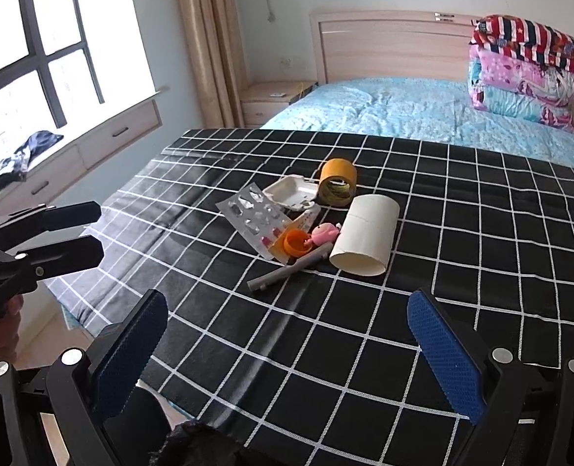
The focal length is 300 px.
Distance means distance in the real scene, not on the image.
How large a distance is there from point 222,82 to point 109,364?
79.01 inches

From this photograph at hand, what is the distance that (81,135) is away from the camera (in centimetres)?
123.1

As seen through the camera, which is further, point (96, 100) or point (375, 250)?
point (96, 100)

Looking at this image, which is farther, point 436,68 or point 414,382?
point 436,68

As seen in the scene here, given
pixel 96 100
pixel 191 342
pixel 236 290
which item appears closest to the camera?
pixel 191 342

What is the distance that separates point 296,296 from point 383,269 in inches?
3.50

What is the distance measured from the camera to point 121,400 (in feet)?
0.232

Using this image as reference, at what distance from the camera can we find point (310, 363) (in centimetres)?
24.2

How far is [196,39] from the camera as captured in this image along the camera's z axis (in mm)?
1511

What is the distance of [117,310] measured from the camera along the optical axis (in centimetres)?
31.4

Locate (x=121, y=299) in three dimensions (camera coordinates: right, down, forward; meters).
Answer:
(-0.203, 0.084, 0.326)

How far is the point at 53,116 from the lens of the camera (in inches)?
60.42

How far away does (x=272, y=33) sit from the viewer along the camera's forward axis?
1879 mm

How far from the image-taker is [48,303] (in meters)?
1.218

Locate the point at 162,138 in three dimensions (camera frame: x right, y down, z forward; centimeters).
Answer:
(-76.9, -56.8, 168.2)

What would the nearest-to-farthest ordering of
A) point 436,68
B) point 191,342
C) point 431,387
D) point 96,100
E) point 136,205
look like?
point 431,387
point 191,342
point 136,205
point 436,68
point 96,100

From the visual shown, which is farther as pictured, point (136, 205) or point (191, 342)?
point (136, 205)

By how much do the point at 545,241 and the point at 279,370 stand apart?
33.0cm

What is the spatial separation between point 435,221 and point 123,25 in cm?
200.3

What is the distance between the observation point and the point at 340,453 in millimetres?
177

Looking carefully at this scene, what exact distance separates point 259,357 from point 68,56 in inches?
94.03

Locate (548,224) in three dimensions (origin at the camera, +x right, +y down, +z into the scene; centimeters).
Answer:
(33.0, -0.4, 27.7)

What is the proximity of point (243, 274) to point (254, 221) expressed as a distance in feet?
0.223
